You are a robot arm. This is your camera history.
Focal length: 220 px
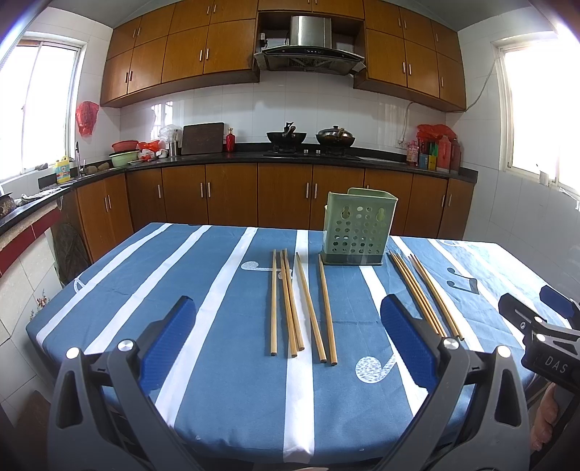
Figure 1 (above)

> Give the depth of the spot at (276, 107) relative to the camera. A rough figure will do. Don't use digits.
one hundred seventy-six centimetres
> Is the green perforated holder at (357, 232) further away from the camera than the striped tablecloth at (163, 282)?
yes
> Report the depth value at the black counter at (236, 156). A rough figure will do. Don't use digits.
one hundred forty-six centimetres
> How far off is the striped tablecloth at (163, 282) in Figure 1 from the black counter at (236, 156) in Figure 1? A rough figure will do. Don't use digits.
one hundred thirty centimetres
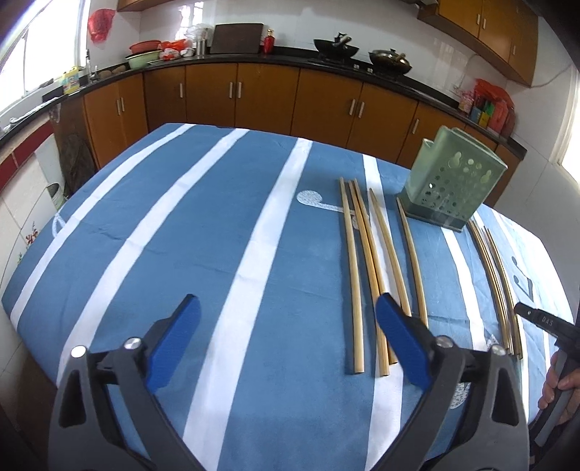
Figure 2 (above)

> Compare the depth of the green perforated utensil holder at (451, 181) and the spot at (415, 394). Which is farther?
the green perforated utensil holder at (451, 181)
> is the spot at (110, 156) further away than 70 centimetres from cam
yes
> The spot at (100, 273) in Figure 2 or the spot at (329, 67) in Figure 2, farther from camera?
the spot at (329, 67) in Figure 2
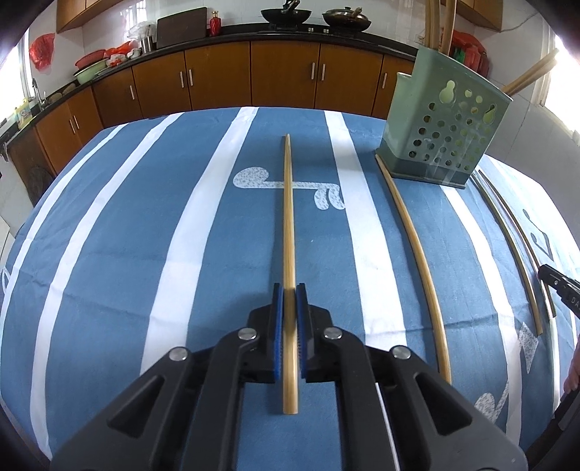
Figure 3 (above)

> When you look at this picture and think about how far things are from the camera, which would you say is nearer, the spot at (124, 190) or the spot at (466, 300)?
the spot at (466, 300)
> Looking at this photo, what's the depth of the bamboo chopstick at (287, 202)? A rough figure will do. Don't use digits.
seventeen centimetres
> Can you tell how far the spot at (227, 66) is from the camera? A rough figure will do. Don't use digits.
ninety-two centimetres
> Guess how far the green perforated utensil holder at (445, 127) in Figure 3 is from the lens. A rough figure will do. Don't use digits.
sixteen centimetres
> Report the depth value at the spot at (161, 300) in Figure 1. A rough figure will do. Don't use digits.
twenty-nine centimetres
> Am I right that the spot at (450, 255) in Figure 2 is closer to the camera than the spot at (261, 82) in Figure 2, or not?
yes
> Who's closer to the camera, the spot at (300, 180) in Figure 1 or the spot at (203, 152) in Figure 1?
the spot at (300, 180) in Figure 1
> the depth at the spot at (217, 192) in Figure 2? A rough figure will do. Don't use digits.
twenty-six centimetres
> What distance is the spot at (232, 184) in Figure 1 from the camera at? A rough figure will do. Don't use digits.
one hundred forty-eight centimetres
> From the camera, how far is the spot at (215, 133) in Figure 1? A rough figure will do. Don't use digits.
one hundred seventy-eight centimetres
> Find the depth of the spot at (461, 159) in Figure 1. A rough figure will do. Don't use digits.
one hundred sixty centimetres
